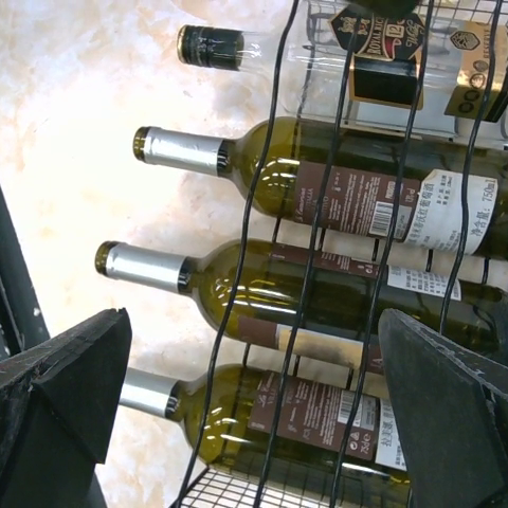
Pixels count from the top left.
**Question:** If a tool sweeps the wine bottle located at [504, 180] rightward in the camera image, does the wine bottle located at [504, 180] get closer to the black bottle cap located at [211, 47]?
**Answer:** no

**Question:** From the camera's view, which of right or left makes the statement 'the wine bottle located at [504, 180] lies to the ___ of the black bottle cap located at [211, 47]' untrue?
**Answer:** left

